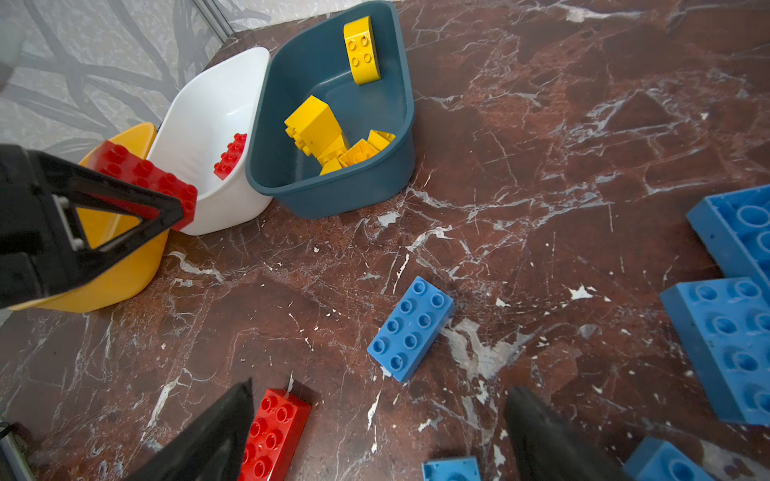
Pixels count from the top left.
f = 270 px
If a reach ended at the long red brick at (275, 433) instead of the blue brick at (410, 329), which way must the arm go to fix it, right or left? Right
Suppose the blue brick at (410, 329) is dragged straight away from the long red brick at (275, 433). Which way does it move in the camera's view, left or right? Right
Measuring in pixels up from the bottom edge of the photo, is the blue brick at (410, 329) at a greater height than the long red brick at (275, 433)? Yes
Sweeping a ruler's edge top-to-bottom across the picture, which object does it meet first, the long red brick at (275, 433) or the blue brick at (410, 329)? The blue brick
